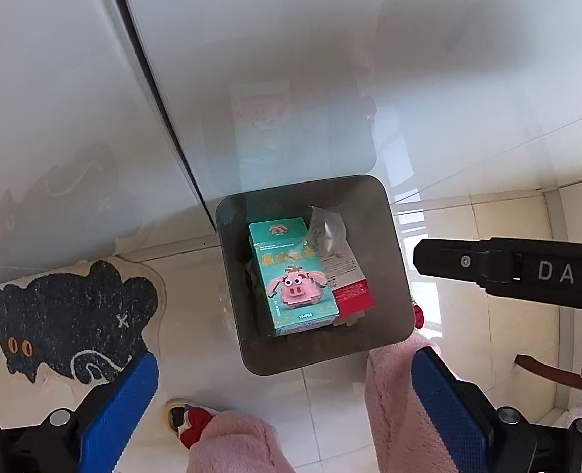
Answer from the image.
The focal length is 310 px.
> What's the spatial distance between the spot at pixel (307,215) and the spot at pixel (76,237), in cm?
Around 32.2 centimetres
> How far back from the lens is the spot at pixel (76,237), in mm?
Around 354 millimetres
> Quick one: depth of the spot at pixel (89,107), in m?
Around 0.113 metres
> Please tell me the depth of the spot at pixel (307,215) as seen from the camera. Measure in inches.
Around 16.5 inches
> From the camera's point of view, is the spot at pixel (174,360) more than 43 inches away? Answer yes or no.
No
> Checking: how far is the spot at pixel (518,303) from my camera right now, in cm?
Around 81.7 centimetres
